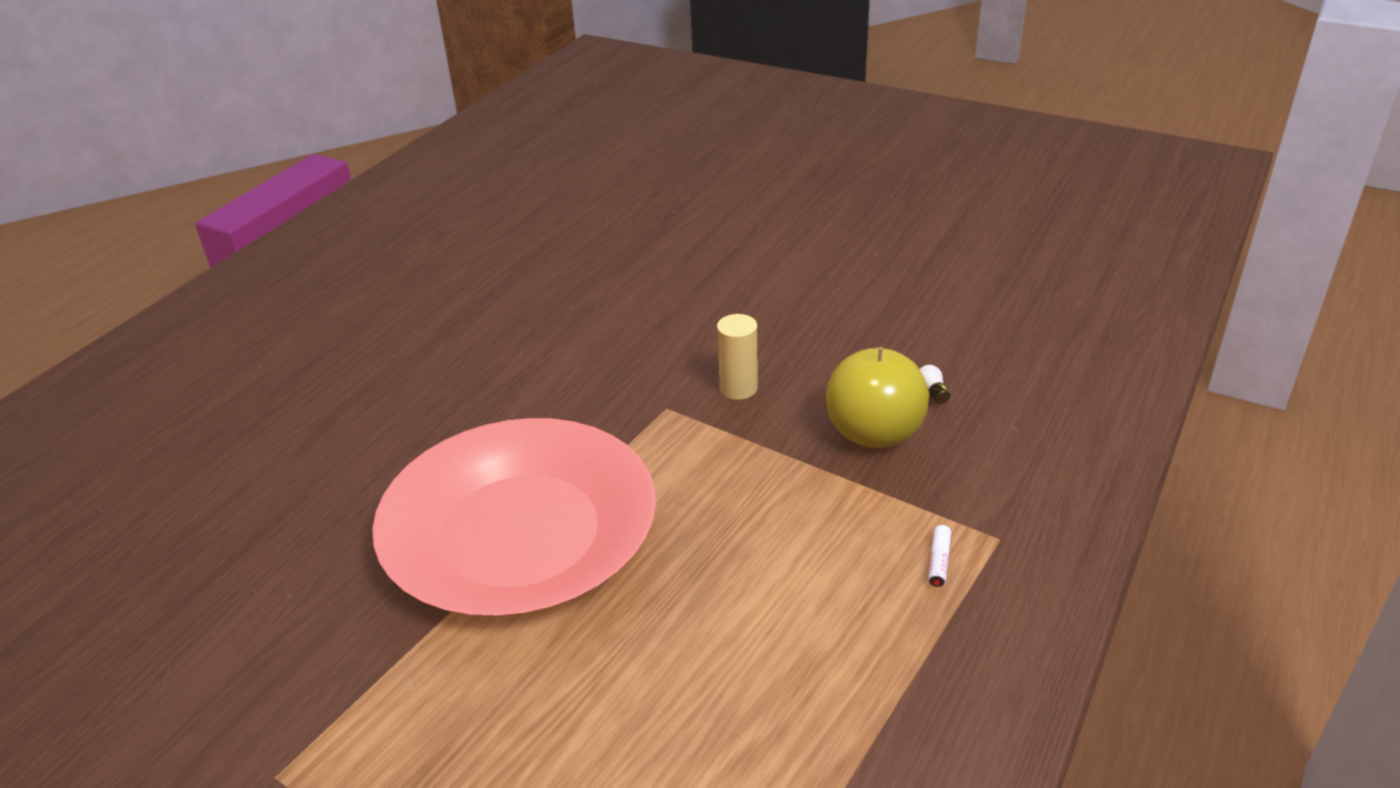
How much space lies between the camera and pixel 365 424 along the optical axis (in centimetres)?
84.7

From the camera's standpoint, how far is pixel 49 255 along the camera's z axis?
281.6 centimetres

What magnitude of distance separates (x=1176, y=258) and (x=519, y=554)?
2.035 feet

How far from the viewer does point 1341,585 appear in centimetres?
182.8

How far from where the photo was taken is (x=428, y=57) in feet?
10.514

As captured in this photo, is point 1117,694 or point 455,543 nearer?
point 455,543

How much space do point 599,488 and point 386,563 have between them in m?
0.147

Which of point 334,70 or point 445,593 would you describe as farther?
point 334,70

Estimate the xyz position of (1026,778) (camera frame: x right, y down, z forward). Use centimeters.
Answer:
(16.9, 19.9, 59.5)

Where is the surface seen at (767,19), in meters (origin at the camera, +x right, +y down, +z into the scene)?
(0.173, -0.962, 2.947)

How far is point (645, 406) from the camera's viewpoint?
851 mm

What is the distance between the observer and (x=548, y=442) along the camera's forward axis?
798 millimetres

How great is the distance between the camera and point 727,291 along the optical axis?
3.179 feet

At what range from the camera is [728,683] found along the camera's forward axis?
2.129ft

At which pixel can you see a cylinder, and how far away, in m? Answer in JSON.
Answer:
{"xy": [737, 356], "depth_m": 0.829}

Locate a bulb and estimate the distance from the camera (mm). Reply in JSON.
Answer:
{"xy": [935, 383], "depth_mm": 835}

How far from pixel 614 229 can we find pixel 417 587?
0.466 meters

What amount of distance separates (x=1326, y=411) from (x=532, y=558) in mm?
1932

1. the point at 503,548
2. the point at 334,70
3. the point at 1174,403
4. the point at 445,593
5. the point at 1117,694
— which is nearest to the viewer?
the point at 445,593
